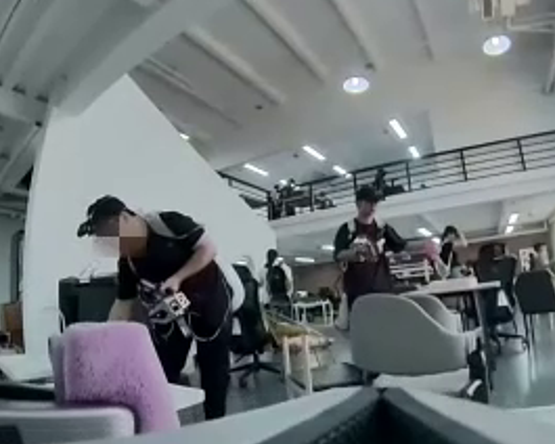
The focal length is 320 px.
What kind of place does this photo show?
It shows a large indoor workspace with a high white ceiling and an upper level.
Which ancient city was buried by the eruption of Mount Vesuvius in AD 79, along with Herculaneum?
Pompeii
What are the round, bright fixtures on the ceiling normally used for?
They are used to light up the room.
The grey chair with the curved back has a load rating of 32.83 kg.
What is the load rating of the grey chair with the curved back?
Its load rating is 32.83 kg.
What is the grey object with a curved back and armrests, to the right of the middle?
A chair
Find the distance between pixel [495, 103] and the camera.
The distance from the camera to pixel [495, 103] comes out to 16.7 feet.
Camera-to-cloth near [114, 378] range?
From the lens, the cloth near [114, 378] is about 0.5 feet away.
